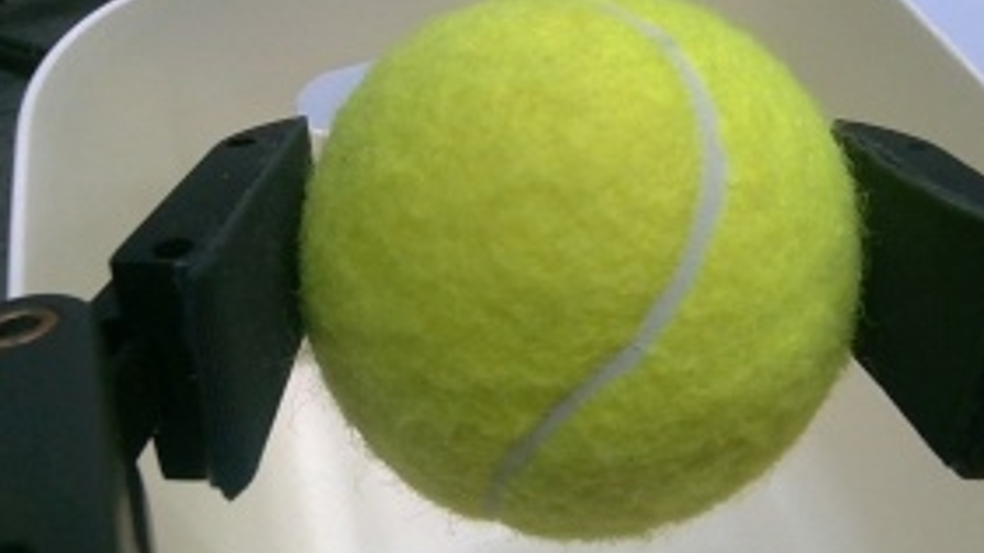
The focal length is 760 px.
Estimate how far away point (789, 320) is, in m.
0.082
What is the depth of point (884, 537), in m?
0.227
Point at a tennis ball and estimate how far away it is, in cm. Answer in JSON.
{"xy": [583, 211], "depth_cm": 7.6}
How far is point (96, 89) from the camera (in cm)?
16.0
